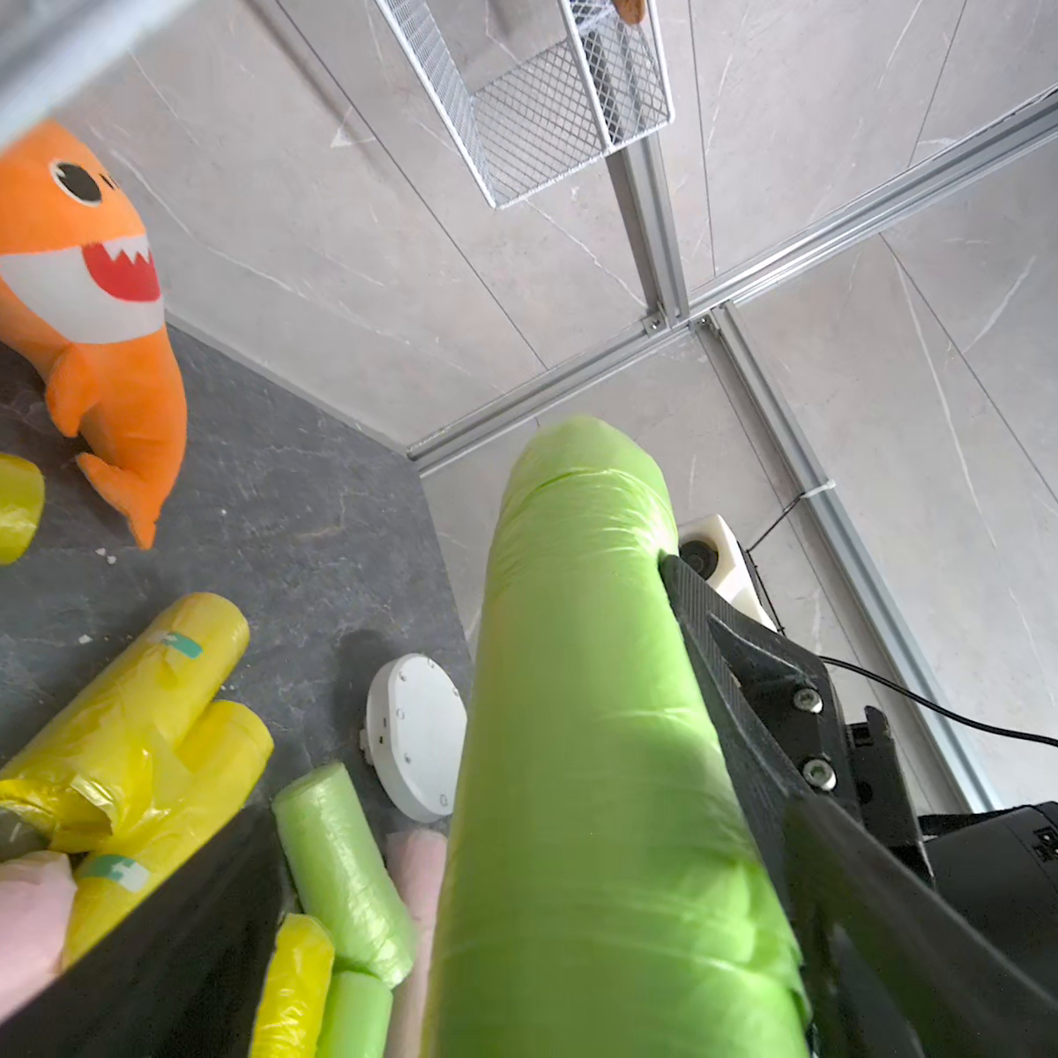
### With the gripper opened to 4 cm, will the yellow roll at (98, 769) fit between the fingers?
No.

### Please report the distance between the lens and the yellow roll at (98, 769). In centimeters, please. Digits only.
26.0

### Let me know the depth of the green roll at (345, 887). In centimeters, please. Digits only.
37.8

